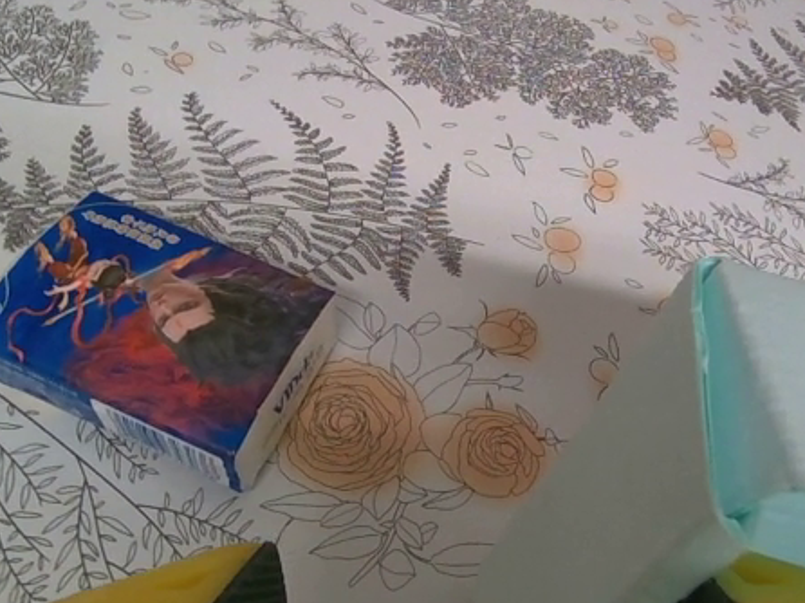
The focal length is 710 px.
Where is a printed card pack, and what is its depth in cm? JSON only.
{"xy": [152, 336], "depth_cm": 16.7}
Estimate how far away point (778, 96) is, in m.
0.309
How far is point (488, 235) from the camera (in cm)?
23.9
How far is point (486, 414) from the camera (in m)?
0.202
